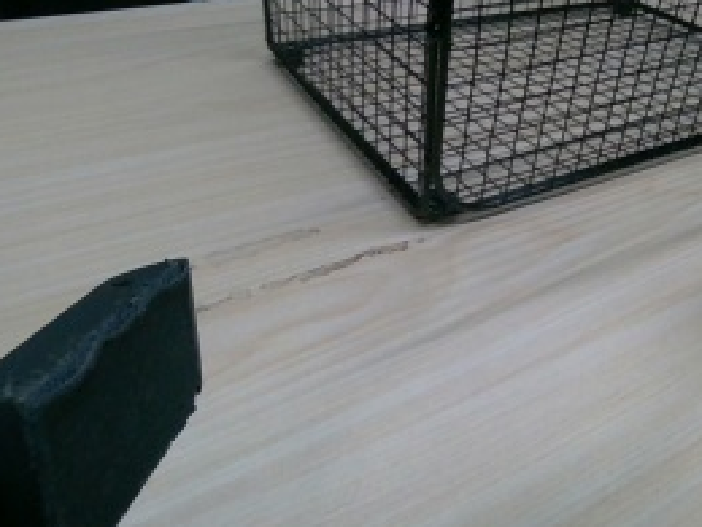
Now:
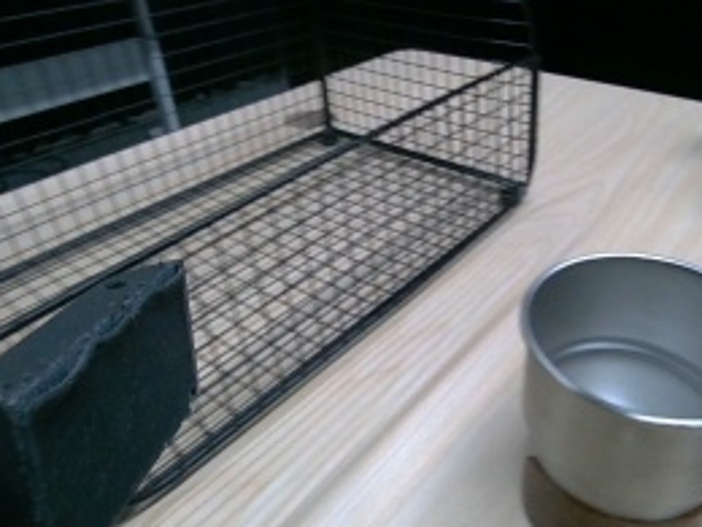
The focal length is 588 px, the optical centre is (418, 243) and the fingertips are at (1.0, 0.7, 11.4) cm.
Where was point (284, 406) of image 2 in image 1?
[589, 189]
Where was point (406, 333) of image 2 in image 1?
out of view
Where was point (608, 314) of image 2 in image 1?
out of view
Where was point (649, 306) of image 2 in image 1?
out of view
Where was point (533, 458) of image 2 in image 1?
out of view
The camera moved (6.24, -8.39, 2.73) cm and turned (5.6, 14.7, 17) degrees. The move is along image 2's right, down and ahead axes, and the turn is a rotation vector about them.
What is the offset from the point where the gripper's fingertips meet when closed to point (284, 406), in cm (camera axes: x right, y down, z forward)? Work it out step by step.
Same point in image 1: (589, 189)
Lens distortion: small
With the camera's turn undone = (589, 189) rotated by (-5.6, -14.7, -17) degrees = (421, 223)
Parallax in y = 223 − 406 = -183 px
Pixels from centre = 223 − 243 = -20 px
Depth = (focal length × move down − pixels from centre × move ahead) ÷ parallax = (588 × (-8.39) − (-20) × 2.73) ÷ (-183) = (-4933.32 − (-54.6)) ÷ (-183) = -4878.72 ÷ (-183) = 26.7 cm
Right of the camera = (x − centre x) × depth ÷ focal length = (284 − 418) × 26.7 ÷ 588 = -6.1 cm
Down from the camera = (y − centre y) × depth ÷ focal length = (406 − 243) × 26.7 ÷ 588 = 7.4 cm
From the fingertips = (right, down, depth) − fingertips = (-6.1, 7.4, 26.7) − (1.0, 0.7, 11.4) = (-7.1, 6.7, 15.3) cm
Would closing now pinch that exact spot? no
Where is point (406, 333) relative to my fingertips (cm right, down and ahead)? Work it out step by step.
Same point in image 1: out of view, so can't triangulate
Estimated depth ≈ 30.7 cm
Right of the camera = (x − centre x) × depth ÷ focal length = (406 − 418) × 30.7 ÷ 588 = -0.6 cm
Down from the camera = (y − centre y) × depth ÷ focal length = (333 − 243) × 30.7 ÷ 588 = 4.7 cm
From the fingertips = (right, down, depth) − fingertips = (-0.6, 4.7, 30.7) − (1.0, 0.7, 11.4) = (-1.6, 4.0, 19.3) cm
Would closing now pinch that exact spot? no
